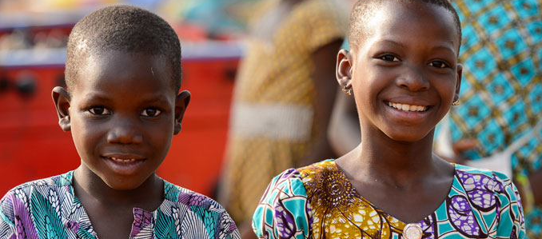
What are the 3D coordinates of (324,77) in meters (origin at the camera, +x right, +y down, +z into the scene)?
(0.23, -0.18, 3.39)

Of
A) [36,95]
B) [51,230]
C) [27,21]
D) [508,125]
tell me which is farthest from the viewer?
[27,21]

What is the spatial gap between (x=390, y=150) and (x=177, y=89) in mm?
569

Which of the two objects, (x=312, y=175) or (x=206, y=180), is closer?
(x=312, y=175)

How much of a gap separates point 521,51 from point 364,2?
705 mm

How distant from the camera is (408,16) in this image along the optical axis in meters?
1.95

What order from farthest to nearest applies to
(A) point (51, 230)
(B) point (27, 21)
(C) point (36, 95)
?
1. (B) point (27, 21)
2. (C) point (36, 95)
3. (A) point (51, 230)

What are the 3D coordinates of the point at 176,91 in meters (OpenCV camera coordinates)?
(-0.24, -0.07, 2.00)

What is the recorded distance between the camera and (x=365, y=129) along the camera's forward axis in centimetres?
206

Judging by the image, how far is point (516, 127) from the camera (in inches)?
99.0

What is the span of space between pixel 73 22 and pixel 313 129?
390 cm

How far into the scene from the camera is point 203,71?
543 cm

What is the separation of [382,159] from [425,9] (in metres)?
0.40

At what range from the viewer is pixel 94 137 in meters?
1.89

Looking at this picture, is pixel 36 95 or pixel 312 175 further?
pixel 36 95

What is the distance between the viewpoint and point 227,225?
2027mm

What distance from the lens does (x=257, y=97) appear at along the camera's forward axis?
11.7 feet

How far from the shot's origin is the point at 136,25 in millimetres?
1954

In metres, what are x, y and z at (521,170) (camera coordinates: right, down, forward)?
(0.80, 0.16, 2.52)

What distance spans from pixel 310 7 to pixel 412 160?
158 centimetres

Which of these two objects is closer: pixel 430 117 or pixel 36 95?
pixel 430 117

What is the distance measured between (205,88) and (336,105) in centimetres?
238

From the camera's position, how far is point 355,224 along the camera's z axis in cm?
191
